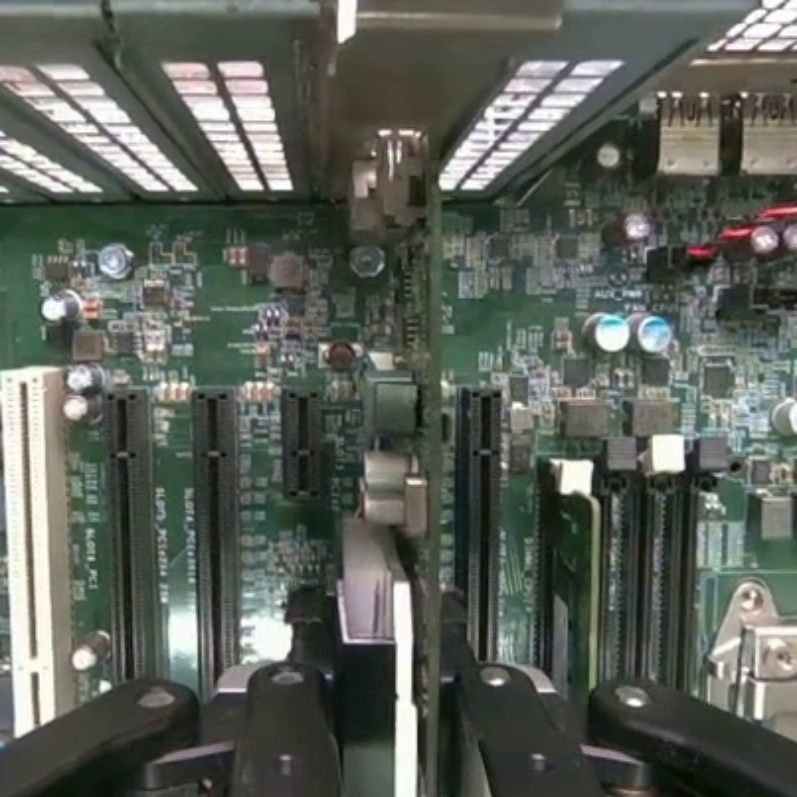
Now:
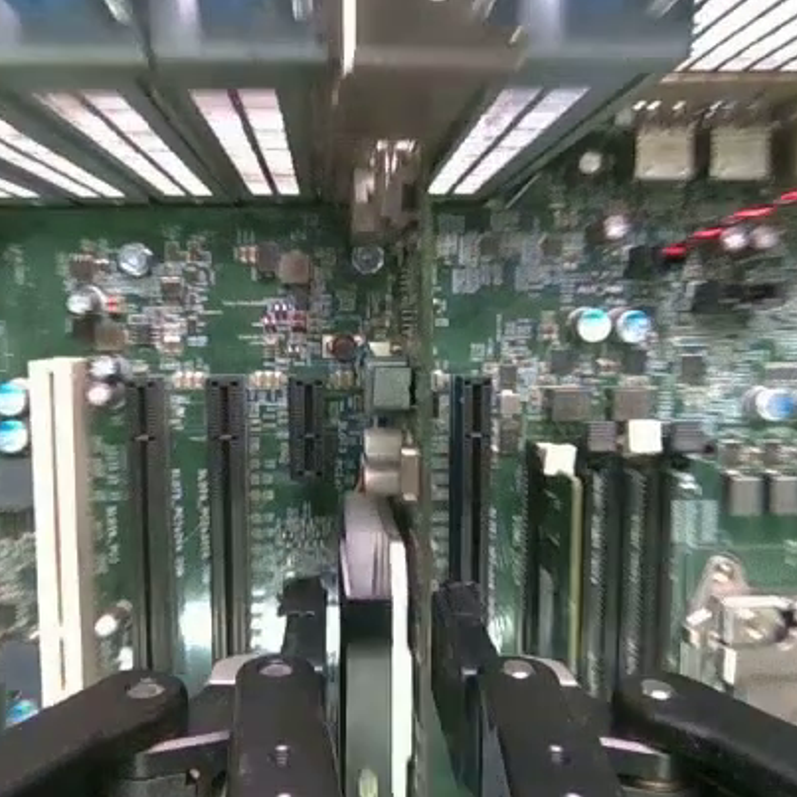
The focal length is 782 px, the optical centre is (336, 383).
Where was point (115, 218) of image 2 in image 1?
[94, 217]
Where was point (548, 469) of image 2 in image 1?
[563, 488]
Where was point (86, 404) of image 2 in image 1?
[61, 418]
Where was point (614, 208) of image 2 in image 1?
[632, 206]
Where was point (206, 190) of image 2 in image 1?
[191, 186]
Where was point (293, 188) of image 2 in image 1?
[286, 184]
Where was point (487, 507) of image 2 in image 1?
[496, 528]
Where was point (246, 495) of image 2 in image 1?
[235, 516]
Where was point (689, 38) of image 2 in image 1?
out of view
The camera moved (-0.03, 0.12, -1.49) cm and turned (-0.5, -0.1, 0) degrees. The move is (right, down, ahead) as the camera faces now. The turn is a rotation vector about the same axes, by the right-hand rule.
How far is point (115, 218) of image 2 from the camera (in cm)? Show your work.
In image 1: (94, 217)
Lens distortion: small
Without the rotation = (94, 217) rotated by (0.5, 0.1, 0) degrees = (95, 210)
Parallax in x = 95 - 115 = -20 px
Pixels from centre = 95 - 336 = -241 px
Depth = (focal length × move right - pixels from centre × move ahead) / parallax = (782 × (-0.03) - (-241) × (-1.49)) / (-20) = (-23.46 - 359.09) / (-20) = -382.55 / (-20) = 19.1 cm
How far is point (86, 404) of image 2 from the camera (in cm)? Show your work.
In image 1: (61, 418)
Lens distortion: small
Without the rotation = (61, 418) rotated by (0.5, 0.1, 0) degrees = (63, 411)
Parallax in x = 63 - 86 = -23 px
Pixels from centre = 63 - 336 = -273 px
Depth = (focal length × move right - pixels from centre × move ahead) / parallax = (782 × (-0.03) - (-273) × (-1.49)) / (-23) = (-23.46 - 406.77) / (-23) = -430.23 / (-23) = 18.7 cm
